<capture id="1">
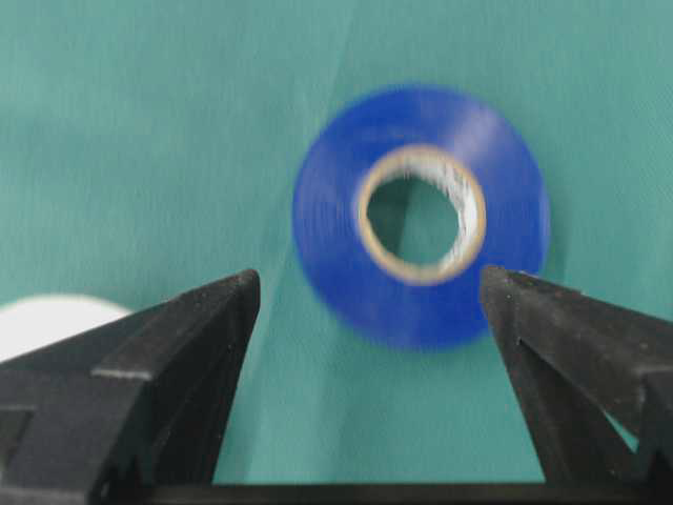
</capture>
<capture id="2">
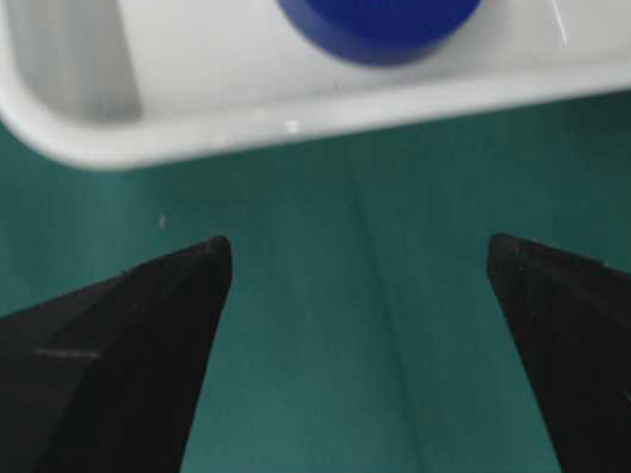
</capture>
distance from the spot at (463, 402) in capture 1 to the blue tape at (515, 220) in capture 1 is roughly 6 cm
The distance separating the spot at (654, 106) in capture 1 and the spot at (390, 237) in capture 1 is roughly 10 cm.
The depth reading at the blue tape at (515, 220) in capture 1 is 20 cm.
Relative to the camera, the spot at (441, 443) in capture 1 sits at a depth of 21 cm.
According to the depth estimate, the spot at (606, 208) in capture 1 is 22 cm from the camera.
